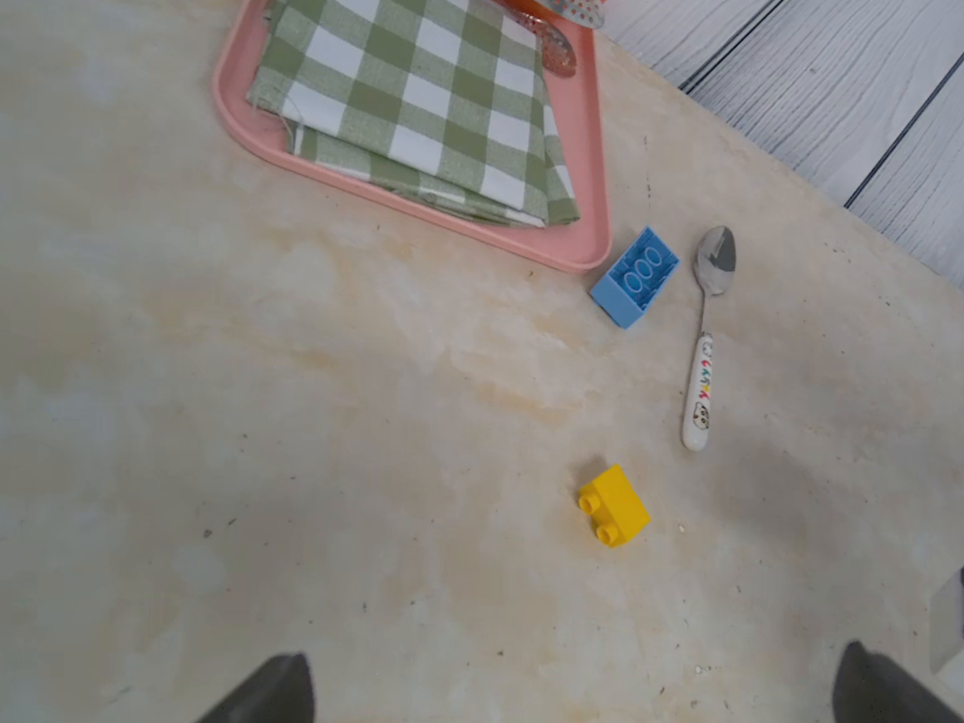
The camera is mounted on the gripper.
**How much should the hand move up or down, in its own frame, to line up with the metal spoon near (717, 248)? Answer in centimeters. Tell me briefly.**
It's 3.2 cm down in the gripper's frame.

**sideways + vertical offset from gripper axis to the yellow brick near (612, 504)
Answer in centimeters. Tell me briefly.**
You'd move 2.4 cm to the right and 9.3 cm down.

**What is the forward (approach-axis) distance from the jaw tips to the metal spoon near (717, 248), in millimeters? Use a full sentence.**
Counting only the direction the gripper points, the metal spoon near (717, 248) is ahead of the jaw tips by 339 mm.

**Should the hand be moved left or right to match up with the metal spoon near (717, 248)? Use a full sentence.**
In this image, the metal spoon near (717, 248) sits on the gripper's right.

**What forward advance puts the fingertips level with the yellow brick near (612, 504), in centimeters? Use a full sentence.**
To be level with the yellow brick near (612, 504), the gripper must still advance 14.8 cm.

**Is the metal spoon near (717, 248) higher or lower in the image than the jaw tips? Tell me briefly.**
The metal spoon near (717, 248) is higher in the image.

